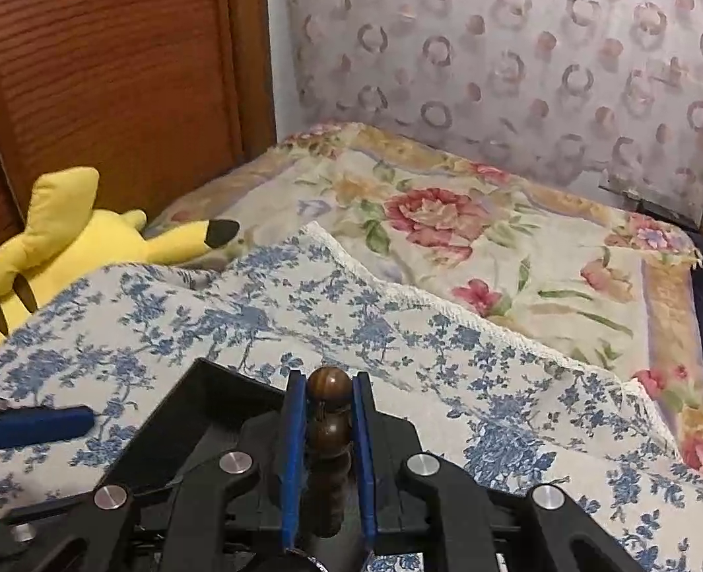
Which one is deeper in the image, the point at (189, 318) or the point at (427, 531)? Tell me briefly.
=> The point at (189, 318) is more distant.
How far is the point at (410, 370) from where the picture was taken in cm? Tell me briefly.
=> It's roughly 58.7 cm from the lens.
Along the viewing direction, how far away is the point at (186, 337) in cm? Tell me briefly.
=> Roughly 30.6 cm.
